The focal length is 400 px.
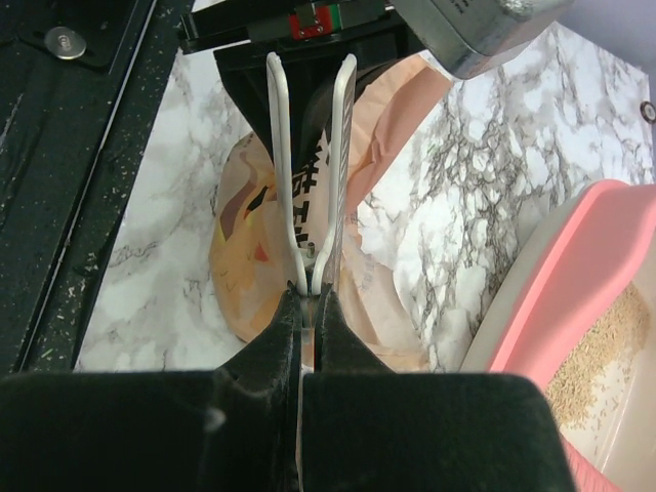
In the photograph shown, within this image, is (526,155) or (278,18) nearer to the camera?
(278,18)

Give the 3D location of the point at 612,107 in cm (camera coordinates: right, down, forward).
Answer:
(44.5, -22.3, 62.8)

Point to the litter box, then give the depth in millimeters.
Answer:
(574, 278), 363 millimeters

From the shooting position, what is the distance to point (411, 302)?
42.1 centimetres

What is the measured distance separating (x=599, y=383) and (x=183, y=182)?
53.3 cm

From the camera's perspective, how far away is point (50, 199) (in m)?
0.32

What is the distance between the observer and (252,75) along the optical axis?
0.20 metres

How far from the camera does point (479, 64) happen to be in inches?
4.21

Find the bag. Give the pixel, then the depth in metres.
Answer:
(245, 255), 0.261 metres

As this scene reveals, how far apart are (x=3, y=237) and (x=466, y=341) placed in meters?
0.43

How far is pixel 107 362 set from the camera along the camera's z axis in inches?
12.19

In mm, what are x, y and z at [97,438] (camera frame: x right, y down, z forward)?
(-18, 15, 31)

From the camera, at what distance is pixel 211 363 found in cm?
33.7

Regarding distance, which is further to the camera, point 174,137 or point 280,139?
point 174,137

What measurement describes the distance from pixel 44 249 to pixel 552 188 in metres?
0.58

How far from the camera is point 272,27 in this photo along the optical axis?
15.1 cm

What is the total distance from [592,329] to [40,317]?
577 millimetres

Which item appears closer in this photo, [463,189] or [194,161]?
[194,161]

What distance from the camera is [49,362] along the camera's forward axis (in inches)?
12.14

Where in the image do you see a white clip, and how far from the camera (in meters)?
[279, 144], 0.132 meters
